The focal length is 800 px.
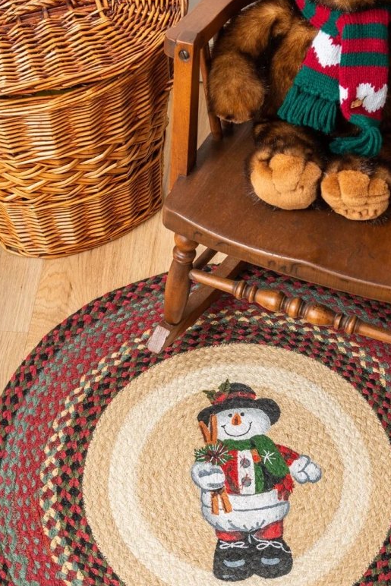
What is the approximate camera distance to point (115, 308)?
62.4 inches

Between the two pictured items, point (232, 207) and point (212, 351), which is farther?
point (212, 351)

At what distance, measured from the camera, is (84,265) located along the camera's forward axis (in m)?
1.67

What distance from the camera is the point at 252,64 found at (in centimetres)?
125

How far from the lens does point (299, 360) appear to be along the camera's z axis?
1.49 meters

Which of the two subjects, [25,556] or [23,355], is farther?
[23,355]

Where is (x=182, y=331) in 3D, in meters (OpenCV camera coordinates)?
(-0.02, 0.07, 1.50)

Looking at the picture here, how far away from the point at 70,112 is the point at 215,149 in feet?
0.86

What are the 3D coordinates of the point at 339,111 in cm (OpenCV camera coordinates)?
(23, -28, 126)

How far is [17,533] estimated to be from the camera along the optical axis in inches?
51.5

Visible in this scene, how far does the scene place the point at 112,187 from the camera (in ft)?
5.12

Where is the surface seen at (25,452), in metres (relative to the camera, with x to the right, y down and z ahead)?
(-0.30, 0.28, 1.39)

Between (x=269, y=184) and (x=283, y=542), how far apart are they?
0.58 metres

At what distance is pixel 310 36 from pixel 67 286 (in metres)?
0.70

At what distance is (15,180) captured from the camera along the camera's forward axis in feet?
4.78

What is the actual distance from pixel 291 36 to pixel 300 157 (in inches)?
8.1

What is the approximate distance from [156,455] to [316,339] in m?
0.38

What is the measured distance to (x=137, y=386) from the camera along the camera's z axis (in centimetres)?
147

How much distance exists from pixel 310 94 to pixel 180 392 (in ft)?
1.89

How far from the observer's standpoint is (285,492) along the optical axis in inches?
52.9
